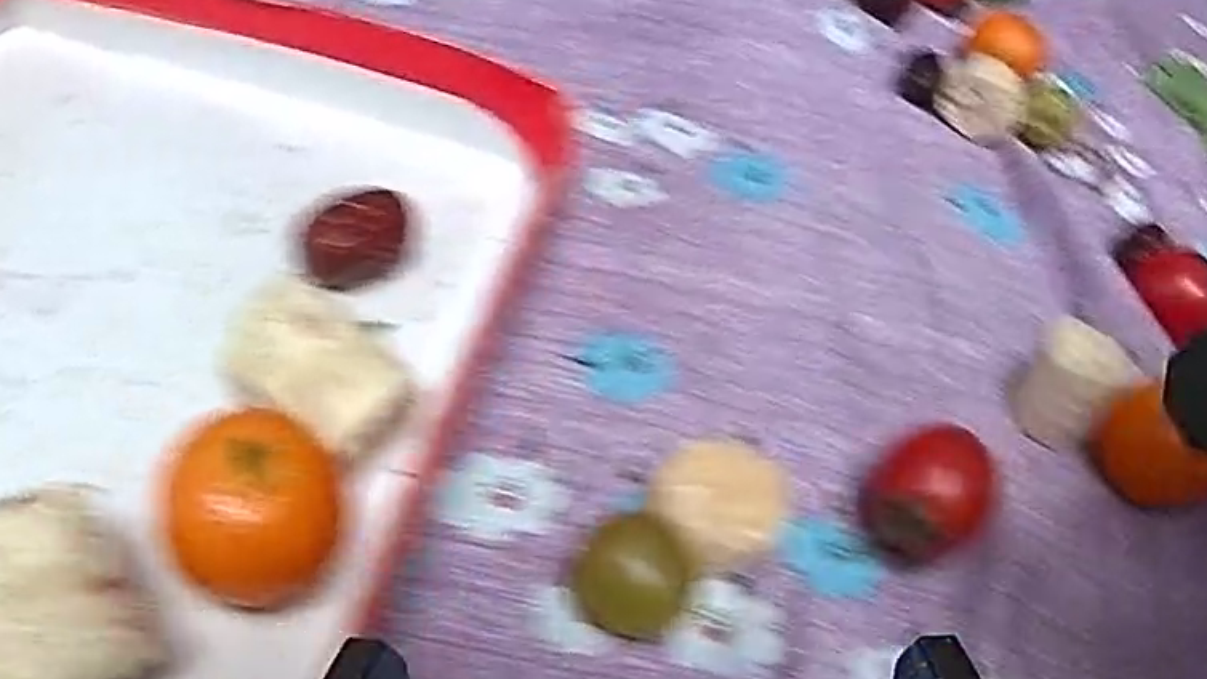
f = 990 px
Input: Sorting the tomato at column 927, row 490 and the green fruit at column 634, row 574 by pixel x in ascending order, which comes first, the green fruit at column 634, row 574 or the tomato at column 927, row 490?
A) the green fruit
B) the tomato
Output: A) the green fruit
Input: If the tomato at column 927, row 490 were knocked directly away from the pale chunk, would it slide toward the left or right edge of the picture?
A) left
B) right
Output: B) right
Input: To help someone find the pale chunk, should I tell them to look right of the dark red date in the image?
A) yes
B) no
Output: A) yes
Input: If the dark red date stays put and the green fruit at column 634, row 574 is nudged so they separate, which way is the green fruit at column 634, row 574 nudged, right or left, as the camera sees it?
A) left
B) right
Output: B) right
